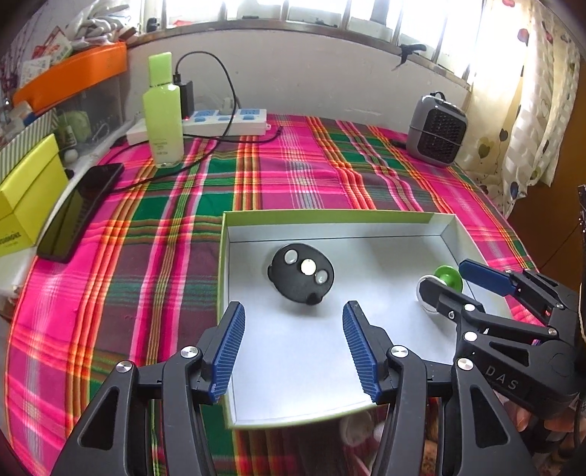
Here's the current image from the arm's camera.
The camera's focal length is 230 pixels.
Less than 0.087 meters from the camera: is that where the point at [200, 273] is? no
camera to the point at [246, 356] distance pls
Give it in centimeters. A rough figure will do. I'd estimate 13 centimeters.
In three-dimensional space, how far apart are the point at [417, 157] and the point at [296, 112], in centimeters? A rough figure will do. Around 31 centimeters, point to point.
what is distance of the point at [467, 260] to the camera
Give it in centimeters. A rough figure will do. I'd say 16 centimeters.
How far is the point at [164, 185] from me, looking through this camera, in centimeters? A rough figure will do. It's about 24 centimeters away.
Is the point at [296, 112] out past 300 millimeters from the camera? yes
